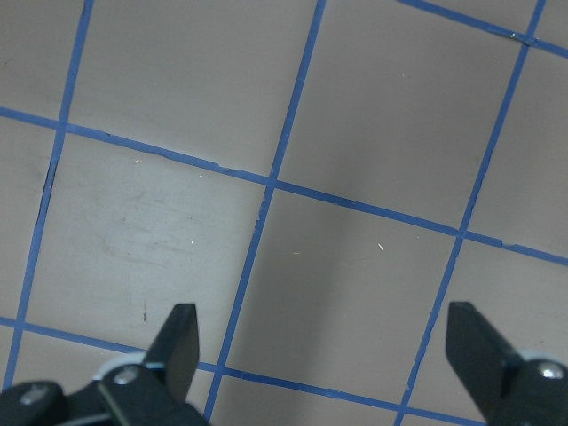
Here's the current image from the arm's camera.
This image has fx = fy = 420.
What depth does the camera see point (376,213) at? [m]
I'd say 0.496 meters.
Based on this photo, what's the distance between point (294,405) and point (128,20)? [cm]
Just about 48.9 centimeters.
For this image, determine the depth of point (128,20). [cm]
44.7 centimeters.
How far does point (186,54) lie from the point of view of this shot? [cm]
45.6 centimeters from the camera.
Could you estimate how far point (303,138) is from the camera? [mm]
It's about 478 millimeters away.
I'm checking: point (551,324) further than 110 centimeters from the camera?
no
